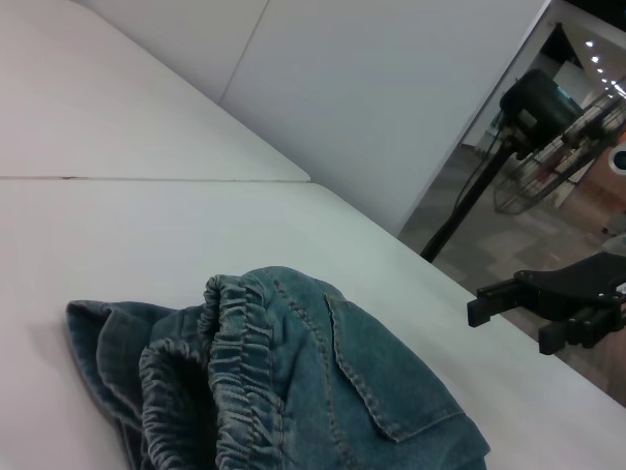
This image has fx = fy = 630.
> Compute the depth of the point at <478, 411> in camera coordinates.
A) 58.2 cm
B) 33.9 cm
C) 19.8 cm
A)
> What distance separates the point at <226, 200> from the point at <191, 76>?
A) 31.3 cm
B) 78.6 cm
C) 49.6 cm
C)
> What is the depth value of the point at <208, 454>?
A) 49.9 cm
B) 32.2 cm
B)
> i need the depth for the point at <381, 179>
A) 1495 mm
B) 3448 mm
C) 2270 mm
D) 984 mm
D)
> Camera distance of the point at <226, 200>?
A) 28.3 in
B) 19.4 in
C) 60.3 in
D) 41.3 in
A)
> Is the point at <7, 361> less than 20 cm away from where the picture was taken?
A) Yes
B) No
B)
